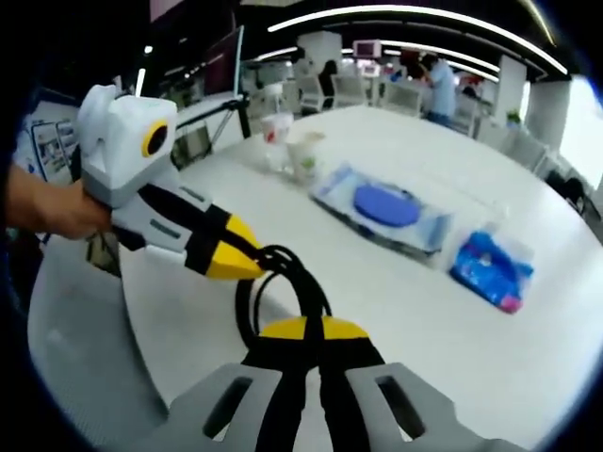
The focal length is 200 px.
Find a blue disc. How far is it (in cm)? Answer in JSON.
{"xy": [388, 207], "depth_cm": 27.8}
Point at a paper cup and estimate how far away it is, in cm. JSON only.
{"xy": [300, 146], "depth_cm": 29.4}
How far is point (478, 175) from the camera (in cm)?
37.3
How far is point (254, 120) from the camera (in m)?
3.596
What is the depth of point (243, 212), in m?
0.309
